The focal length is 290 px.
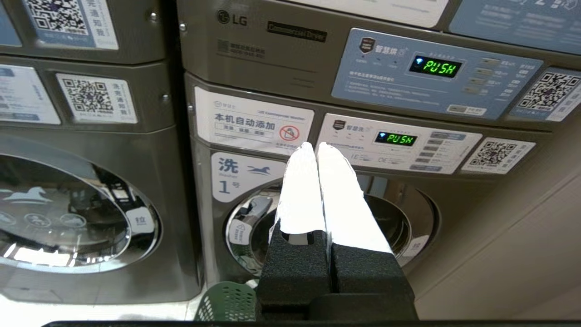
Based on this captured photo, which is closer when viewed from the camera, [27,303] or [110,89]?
[110,89]

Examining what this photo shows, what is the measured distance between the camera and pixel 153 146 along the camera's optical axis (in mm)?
570

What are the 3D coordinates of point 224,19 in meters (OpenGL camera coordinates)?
(-0.085, 0.184, -0.379)

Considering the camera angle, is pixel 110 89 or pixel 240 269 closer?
pixel 110 89

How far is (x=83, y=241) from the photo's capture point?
0.80 m

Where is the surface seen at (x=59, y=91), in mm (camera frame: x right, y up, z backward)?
(-362, 113, -463)

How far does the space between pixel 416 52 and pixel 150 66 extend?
1.292 ft

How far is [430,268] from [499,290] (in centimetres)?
32.8

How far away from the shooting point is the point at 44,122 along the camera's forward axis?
0.50 meters

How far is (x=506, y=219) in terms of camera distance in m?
0.72

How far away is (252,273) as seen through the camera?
87.9cm

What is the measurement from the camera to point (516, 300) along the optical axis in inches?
43.20

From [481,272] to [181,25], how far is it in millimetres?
1057

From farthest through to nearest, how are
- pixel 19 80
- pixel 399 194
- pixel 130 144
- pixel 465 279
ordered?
pixel 465 279 → pixel 399 194 → pixel 130 144 → pixel 19 80

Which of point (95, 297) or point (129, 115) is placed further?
point (95, 297)

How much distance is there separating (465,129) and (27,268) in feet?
3.79

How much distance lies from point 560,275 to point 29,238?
1536mm

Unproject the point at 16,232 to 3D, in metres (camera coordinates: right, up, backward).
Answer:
(-0.695, -0.175, -0.748)

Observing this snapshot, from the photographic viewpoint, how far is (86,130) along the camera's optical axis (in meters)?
0.52

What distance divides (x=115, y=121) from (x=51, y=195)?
310mm

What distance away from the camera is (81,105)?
48.7 cm

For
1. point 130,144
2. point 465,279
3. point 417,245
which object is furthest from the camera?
point 465,279

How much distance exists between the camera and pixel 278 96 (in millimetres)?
457
